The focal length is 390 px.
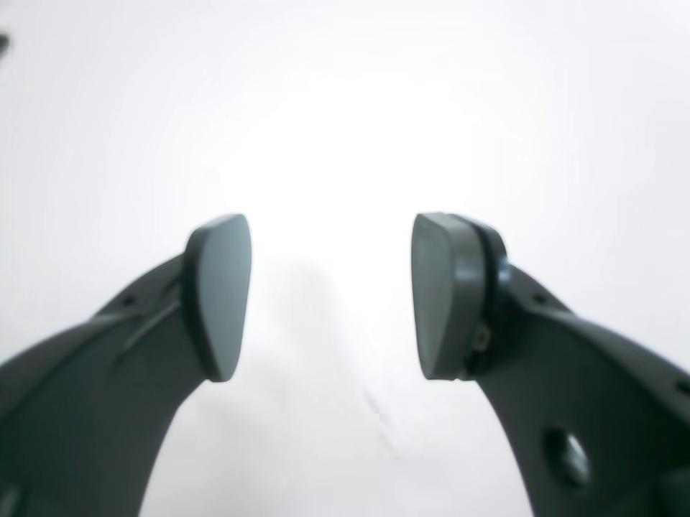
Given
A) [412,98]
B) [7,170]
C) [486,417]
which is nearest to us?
[486,417]

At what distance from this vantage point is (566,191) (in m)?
0.183

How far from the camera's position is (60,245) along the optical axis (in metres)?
0.272

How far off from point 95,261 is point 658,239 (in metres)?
0.311

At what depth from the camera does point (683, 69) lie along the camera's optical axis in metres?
0.183

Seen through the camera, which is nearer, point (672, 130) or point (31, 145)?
point (672, 130)

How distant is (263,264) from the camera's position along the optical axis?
216 mm

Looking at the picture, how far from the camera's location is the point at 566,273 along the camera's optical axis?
0.565ft

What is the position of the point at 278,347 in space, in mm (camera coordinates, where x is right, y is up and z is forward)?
(-34, -45, 198)

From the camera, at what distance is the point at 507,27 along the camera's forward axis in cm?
21.9

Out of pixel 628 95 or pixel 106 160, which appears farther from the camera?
pixel 106 160

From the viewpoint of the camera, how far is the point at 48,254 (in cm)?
27.2

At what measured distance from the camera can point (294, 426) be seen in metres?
0.182

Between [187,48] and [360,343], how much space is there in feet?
0.873

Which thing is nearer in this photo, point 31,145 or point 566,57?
point 566,57

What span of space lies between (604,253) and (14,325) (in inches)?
13.76

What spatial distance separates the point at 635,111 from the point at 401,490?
0.201 metres

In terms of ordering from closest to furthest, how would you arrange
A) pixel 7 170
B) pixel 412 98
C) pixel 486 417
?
pixel 486 417 < pixel 412 98 < pixel 7 170

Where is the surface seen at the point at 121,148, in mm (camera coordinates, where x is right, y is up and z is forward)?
(-165, 81, 287)

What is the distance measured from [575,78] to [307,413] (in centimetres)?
21.2

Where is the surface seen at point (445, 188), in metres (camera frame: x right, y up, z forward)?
(0.051, 0.036, 0.200)

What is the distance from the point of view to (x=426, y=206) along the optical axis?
19.9 cm
